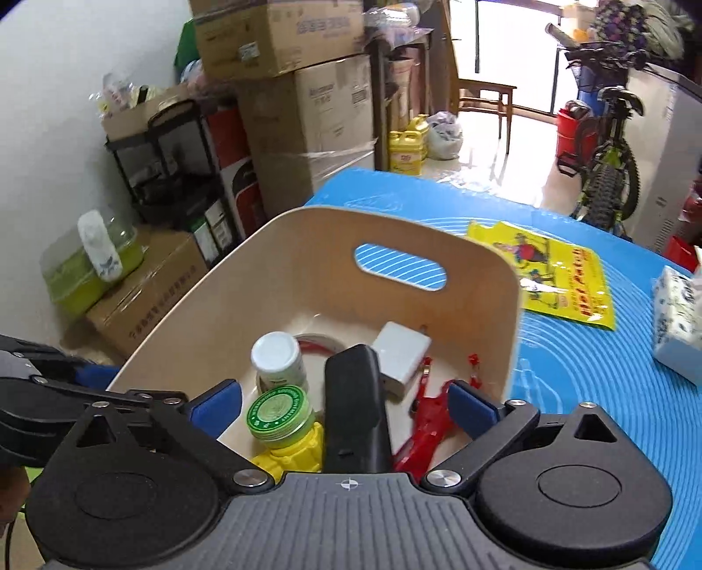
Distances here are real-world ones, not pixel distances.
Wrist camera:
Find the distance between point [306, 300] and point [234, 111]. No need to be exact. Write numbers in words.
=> Eighty-nine centimetres
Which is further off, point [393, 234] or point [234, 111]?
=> Point [234, 111]
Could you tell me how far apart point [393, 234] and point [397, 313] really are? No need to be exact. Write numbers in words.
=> Eight centimetres
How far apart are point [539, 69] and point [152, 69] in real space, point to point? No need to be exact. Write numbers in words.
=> Two hundred ninety-one centimetres
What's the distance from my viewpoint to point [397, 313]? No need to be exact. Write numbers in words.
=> Thirty centimetres
